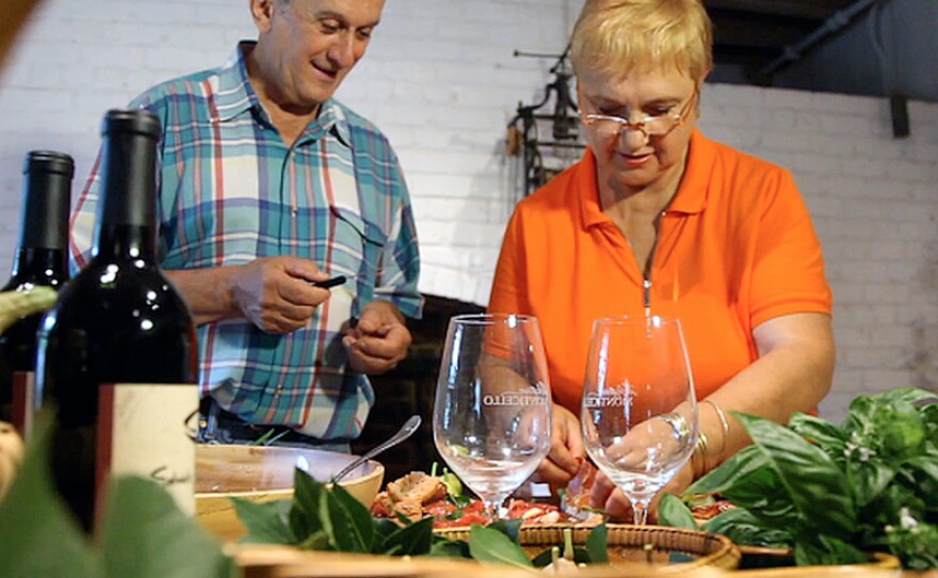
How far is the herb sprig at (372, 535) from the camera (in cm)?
35.8
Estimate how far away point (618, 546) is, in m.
0.421
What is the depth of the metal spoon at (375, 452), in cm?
79.7
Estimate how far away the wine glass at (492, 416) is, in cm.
68.7
